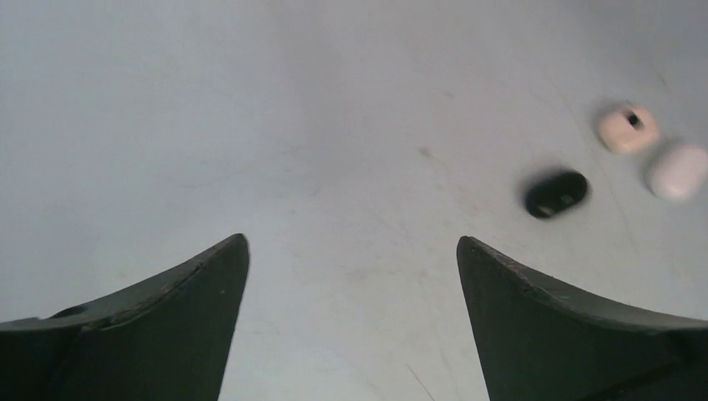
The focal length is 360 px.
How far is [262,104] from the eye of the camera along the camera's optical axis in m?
0.384

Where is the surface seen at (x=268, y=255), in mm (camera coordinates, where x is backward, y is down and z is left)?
(-356, 53, 87)

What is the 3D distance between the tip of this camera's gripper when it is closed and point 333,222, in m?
0.214

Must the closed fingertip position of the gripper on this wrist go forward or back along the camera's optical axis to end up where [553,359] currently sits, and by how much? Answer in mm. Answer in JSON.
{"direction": "back", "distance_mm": 75}

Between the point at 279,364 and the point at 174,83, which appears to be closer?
the point at 279,364

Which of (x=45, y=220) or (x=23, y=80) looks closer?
(x=45, y=220)

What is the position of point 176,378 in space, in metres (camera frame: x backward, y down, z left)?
(-0.090, 0.045, 0.046)

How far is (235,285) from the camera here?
0.445 ft

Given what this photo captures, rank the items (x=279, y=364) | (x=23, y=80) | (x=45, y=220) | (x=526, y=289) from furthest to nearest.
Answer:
(x=23, y=80) → (x=45, y=220) → (x=279, y=364) → (x=526, y=289)

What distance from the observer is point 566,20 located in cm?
40.7

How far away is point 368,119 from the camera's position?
38.3 centimetres

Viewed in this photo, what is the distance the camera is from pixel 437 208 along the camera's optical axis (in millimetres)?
366

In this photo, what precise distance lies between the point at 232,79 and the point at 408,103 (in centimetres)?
19.3

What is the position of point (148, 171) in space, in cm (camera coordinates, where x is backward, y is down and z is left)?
(-37.0, -3.1, 21.6)

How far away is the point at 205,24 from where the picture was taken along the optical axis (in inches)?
15.79

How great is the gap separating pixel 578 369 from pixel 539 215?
318mm

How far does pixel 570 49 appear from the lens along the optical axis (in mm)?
401

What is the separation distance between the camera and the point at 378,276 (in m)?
0.353

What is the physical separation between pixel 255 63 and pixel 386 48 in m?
0.146

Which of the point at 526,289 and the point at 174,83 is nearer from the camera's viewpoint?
the point at 526,289

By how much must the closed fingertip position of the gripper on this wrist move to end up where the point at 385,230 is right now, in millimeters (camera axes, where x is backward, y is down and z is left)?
(-212, 11, -31)

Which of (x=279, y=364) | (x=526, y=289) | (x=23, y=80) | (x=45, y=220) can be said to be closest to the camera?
(x=526, y=289)

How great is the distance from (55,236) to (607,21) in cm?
64.0

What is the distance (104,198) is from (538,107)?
1.530ft

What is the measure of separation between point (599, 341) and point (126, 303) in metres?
0.096

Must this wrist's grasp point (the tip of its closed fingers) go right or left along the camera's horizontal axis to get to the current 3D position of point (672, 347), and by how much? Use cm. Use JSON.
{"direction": "right", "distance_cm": 4.5}

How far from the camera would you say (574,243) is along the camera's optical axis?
1.186 ft
